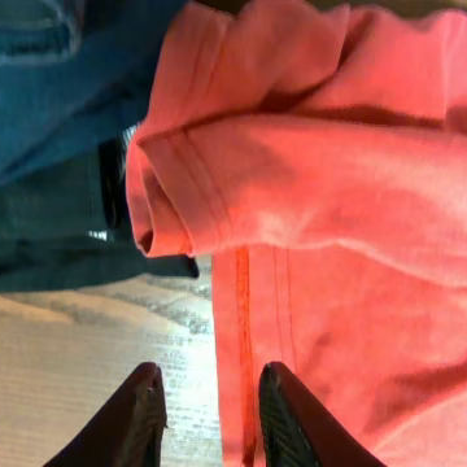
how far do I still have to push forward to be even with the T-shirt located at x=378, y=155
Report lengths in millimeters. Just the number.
87

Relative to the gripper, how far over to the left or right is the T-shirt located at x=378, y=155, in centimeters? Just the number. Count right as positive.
6.4

